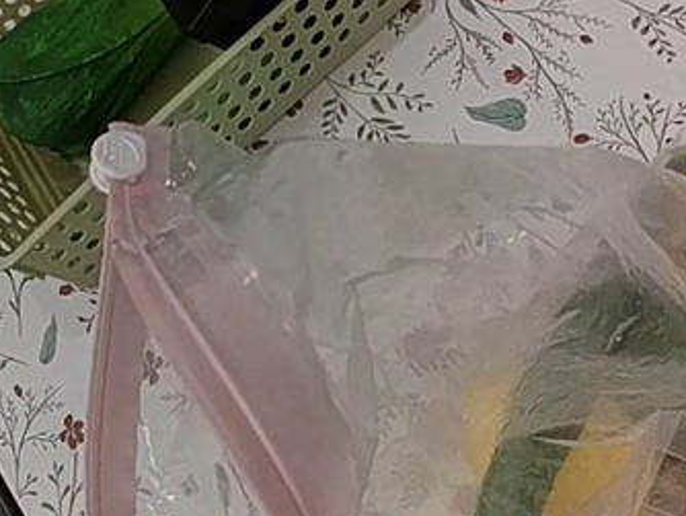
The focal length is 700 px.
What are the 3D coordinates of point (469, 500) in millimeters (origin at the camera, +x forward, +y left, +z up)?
(262, -50, -95)

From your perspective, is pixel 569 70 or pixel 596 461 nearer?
pixel 596 461

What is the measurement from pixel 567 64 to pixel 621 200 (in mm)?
100

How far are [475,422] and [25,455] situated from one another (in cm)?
26.8

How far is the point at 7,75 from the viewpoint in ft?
1.229

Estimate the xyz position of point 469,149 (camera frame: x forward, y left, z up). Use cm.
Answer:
(34.8, -6.4, 5.5)

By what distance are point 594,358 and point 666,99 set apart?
6.07 inches

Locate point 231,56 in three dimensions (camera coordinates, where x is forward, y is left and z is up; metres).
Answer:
(0.316, 0.052, 0.094)

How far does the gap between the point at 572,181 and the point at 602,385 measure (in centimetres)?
9.6

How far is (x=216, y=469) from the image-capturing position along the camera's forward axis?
13.72 inches

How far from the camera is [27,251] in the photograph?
0.315m

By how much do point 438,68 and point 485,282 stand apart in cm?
14.3

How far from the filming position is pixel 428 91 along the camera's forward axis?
37.5 cm

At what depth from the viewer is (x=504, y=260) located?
0.981 ft

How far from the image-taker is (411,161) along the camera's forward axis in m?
0.356

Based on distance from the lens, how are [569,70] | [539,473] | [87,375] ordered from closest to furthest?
1. [539,473]
2. [569,70]
3. [87,375]

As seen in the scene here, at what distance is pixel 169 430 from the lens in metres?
0.359

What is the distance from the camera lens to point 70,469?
0.367 m

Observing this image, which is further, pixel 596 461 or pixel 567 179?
pixel 567 179

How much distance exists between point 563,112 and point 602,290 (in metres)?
0.110

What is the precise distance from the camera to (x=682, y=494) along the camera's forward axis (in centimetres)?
26.4

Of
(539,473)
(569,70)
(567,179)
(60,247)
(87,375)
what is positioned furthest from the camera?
(87,375)

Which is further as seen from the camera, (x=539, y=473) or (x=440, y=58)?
(x=440, y=58)
